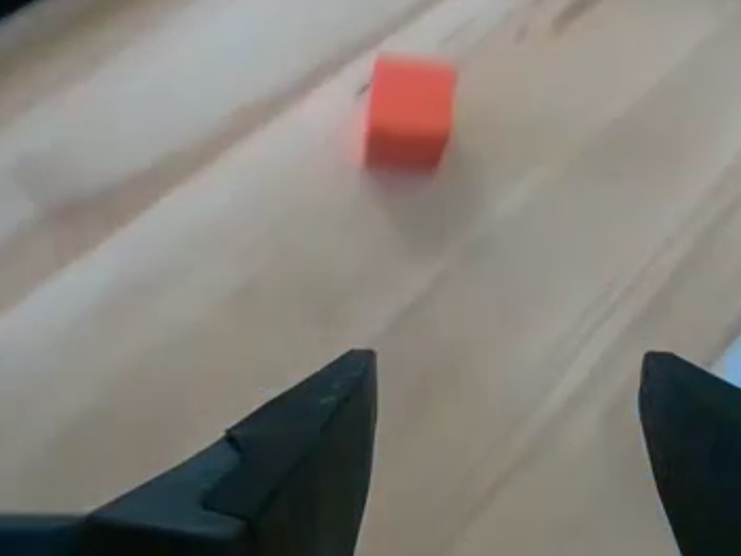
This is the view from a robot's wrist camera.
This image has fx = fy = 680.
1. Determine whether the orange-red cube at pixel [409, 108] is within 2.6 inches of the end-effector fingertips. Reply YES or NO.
NO
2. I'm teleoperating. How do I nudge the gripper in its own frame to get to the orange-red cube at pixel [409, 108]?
1.1 inches to the left, 1.0 inches up, 5.8 inches forward
